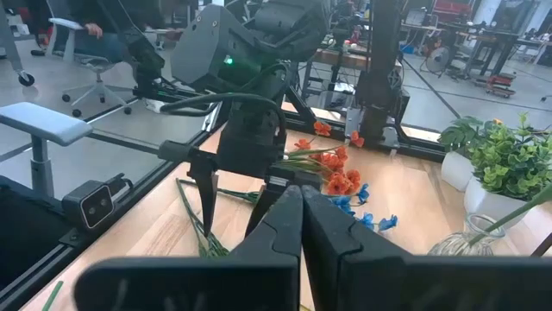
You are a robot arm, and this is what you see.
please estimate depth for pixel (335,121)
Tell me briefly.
Pixel (335,121) lies at roughly 73.1 cm from the camera.
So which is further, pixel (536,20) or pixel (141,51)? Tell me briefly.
Of pixel (536,20) and pixel (141,51), the one farther from the camera is pixel (536,20).
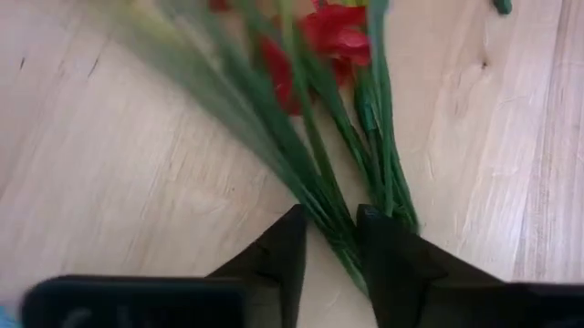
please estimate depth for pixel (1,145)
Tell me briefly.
Pixel (1,145) lies at roughly 9.0 cm from the camera.
